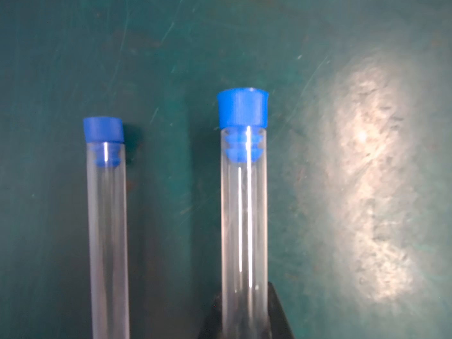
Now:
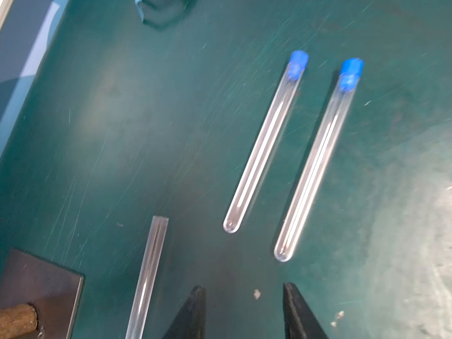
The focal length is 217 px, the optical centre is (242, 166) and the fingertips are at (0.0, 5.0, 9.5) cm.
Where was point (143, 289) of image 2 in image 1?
out of view
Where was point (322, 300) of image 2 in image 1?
out of view
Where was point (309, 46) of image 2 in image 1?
[118, 90]
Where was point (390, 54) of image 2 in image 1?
[252, 69]
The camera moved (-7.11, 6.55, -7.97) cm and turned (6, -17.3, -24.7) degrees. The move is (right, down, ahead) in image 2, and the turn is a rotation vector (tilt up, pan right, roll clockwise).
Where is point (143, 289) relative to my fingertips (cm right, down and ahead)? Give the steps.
Same point in image 1: out of view, so can't triangulate
Estimated depth ≈ 20.7 cm
Right of the camera ≈ -9.4 cm
Down from the camera ≈ 10.9 cm
Offset = (right, down, depth) - fingertips = (-9.4, 10.9, 20.7) - (0.0, 5.0, 9.5) = (-9.4, 5.9, 11.2) cm
Would the fingertips close on that exact spot? no
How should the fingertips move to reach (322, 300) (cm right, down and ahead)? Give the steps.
Same point in image 1: out of view, so can't triangulate
Estimated depth ≈ 15.9 cm
Right of the camera ≈ 5.9 cm
Down from the camera ≈ 9.1 cm
Offset = (right, down, depth) - fingertips = (5.9, 9.1, 15.9) - (0.0, 5.0, 9.5) = (5.9, 4.1, 6.4) cm
Would the fingertips close on that exact spot? no
